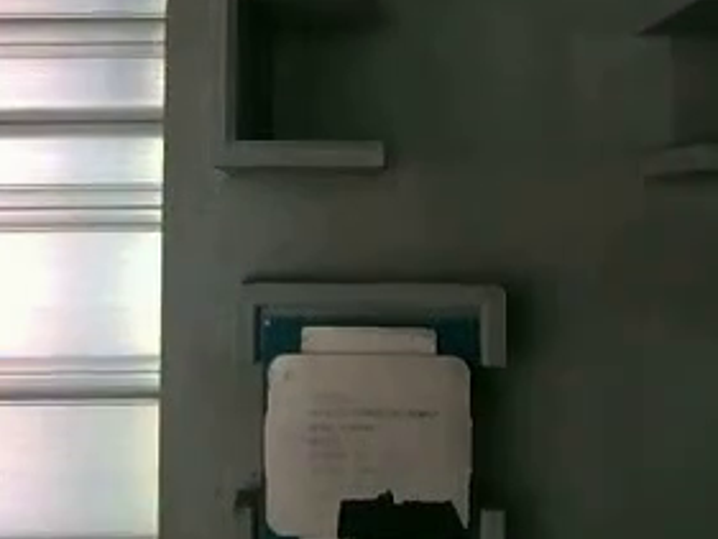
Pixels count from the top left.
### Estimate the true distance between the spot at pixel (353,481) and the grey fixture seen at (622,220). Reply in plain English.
Roughly 8.3 centimetres.

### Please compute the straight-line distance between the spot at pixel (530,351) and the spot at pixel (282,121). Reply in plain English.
Estimated: 7.6 centimetres.

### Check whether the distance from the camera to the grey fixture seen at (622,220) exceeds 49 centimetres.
no

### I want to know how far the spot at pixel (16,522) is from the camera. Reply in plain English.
The depth is 23.7 centimetres.

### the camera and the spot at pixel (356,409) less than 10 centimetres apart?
no

